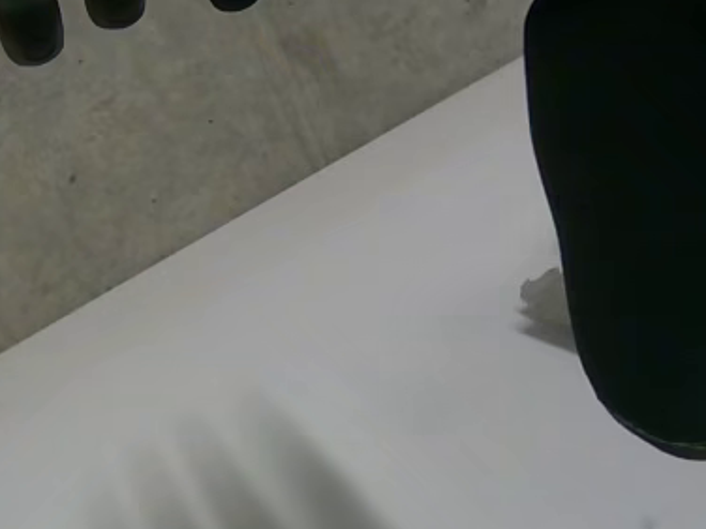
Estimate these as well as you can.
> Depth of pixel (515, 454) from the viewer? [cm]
About 25.5 cm
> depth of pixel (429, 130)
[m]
About 0.672 m
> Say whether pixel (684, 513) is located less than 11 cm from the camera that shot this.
No
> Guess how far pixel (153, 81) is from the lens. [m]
About 0.619 m
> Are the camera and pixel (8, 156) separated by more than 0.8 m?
No
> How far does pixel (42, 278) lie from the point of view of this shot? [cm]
About 60.5 cm
